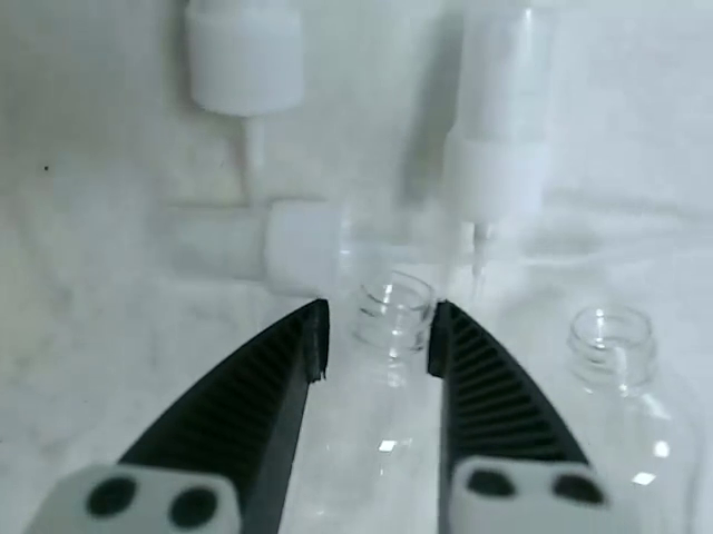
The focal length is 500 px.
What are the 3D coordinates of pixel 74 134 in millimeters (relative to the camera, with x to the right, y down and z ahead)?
(-73, -33, 126)

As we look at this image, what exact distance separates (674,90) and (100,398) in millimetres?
184

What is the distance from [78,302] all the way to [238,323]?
0.152 feet

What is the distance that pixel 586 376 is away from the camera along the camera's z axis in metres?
0.16

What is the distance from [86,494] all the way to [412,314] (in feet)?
0.31

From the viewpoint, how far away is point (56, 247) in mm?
139

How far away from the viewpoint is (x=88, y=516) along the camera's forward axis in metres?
0.07

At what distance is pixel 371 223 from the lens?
13.6 cm

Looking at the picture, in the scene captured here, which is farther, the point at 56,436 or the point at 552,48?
the point at 56,436

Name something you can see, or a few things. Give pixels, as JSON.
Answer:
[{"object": "open-necked clear bottle", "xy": [394, 315]}]

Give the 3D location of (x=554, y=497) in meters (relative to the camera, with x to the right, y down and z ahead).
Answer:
(0.028, 0.034, 0.074)

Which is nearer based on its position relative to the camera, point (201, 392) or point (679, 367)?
point (201, 392)

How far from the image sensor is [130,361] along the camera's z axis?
15.6 cm

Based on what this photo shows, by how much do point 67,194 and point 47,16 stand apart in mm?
43

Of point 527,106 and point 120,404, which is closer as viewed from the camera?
point 527,106

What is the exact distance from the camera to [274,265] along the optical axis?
0.14 metres

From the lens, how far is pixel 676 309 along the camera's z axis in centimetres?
14.4

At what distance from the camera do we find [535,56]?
0.11m
